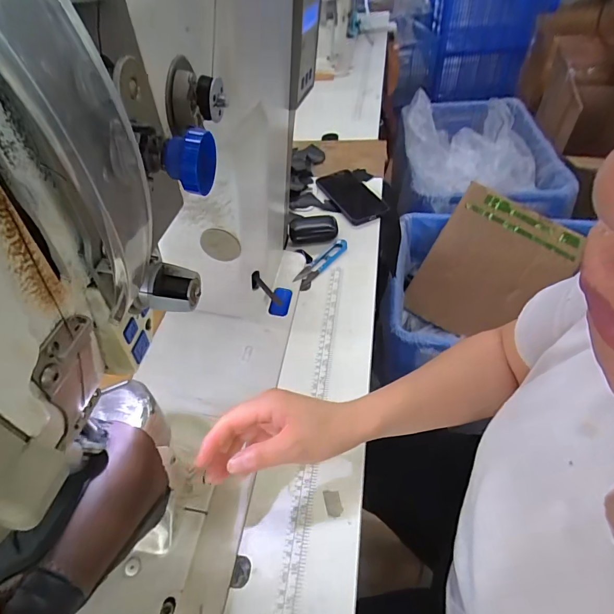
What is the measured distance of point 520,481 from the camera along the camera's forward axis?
0.275 meters

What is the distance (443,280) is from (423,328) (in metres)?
0.142

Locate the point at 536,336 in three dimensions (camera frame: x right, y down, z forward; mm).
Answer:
(212, 27, 355)

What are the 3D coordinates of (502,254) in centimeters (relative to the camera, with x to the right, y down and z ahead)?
(52.4, -14.0, 102.8)

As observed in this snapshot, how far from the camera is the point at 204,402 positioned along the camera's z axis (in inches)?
18.24

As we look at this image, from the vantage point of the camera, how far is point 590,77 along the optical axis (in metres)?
2.010

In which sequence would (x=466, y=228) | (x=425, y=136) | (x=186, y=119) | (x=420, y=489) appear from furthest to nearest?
(x=425, y=136) → (x=466, y=228) → (x=420, y=489) → (x=186, y=119)

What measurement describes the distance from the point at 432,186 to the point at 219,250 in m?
0.858

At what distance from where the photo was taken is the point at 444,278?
1047 mm

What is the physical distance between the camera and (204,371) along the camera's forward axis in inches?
18.97

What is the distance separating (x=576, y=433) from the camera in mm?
254

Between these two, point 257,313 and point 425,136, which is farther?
point 425,136

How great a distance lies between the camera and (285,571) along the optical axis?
0.362 m

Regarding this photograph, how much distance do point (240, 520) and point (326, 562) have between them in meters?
0.093

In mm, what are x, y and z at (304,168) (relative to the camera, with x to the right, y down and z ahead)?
(-5, -302, 838)

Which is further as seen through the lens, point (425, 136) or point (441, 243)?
point (425, 136)

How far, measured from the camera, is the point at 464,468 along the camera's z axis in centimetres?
64.7

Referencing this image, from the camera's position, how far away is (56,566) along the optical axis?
0.649ft

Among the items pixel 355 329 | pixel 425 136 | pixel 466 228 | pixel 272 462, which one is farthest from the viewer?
pixel 425 136

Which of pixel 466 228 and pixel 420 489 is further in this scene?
pixel 466 228

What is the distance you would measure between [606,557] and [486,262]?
0.918m

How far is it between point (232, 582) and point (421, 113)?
1333mm

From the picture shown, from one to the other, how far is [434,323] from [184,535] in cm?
85.5
